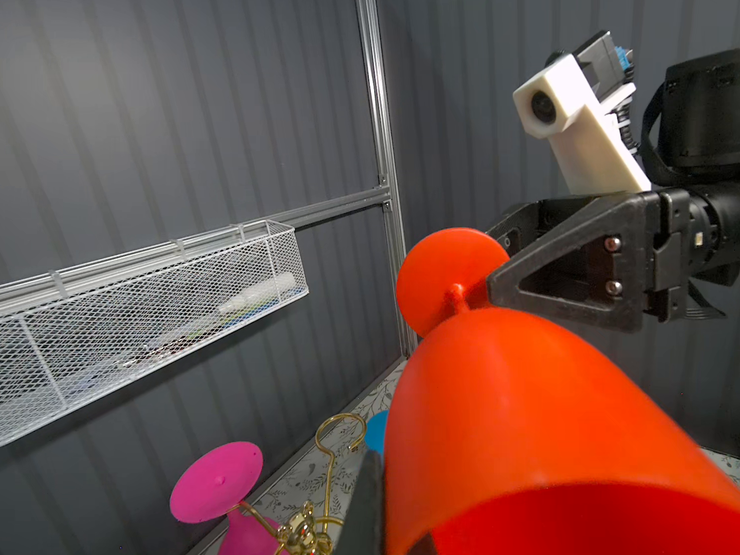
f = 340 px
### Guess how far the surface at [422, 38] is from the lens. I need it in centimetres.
71.7

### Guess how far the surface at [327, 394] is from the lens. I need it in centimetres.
81.1

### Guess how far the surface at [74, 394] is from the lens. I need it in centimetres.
35.9

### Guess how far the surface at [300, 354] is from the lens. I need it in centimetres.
73.8

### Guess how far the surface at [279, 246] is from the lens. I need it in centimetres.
52.4

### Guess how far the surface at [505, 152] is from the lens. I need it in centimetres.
67.7

